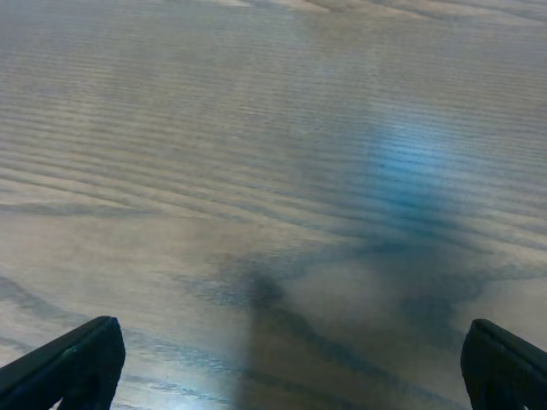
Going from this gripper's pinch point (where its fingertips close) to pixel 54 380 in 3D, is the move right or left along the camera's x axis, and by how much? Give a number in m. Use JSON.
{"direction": "left", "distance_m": 0.045}

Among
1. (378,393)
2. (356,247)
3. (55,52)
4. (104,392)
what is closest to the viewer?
(104,392)

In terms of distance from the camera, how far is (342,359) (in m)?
0.177

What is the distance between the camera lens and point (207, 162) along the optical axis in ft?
0.759

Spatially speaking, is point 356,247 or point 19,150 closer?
point 356,247

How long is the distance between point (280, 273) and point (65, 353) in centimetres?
13.0

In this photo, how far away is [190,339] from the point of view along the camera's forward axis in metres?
0.188

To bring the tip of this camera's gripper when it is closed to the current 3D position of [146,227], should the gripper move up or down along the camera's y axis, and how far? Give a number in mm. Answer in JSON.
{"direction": "up", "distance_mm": 21}

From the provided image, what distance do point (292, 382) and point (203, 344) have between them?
0.156 feet

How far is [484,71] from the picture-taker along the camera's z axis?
243 mm

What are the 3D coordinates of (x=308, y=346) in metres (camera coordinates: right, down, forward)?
(0.017, 0.070, 0.181)

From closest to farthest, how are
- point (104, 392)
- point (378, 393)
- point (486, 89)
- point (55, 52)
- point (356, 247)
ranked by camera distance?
point (104, 392), point (378, 393), point (356, 247), point (486, 89), point (55, 52)

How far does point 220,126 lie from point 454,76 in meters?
0.160

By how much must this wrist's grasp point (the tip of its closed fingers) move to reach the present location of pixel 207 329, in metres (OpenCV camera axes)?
(-0.036, 0.029, 0.094)

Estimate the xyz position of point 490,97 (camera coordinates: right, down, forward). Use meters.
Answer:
(0.142, -0.070, 0.234)

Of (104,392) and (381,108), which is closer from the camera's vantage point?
(104,392)

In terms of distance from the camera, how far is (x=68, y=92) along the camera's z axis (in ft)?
0.874

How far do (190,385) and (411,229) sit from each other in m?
0.139

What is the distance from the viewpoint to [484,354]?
3.23 inches

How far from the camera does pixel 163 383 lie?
0.180 metres

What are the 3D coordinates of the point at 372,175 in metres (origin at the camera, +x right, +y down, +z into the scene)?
(0.059, -0.017, 0.217)

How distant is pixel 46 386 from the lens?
0.231ft

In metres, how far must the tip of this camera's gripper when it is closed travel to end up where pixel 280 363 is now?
0.094

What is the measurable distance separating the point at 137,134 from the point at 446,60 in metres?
0.215

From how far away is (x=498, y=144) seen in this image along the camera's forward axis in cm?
21.9

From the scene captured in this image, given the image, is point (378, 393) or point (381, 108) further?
point (381, 108)

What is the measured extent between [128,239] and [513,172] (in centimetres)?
22.7
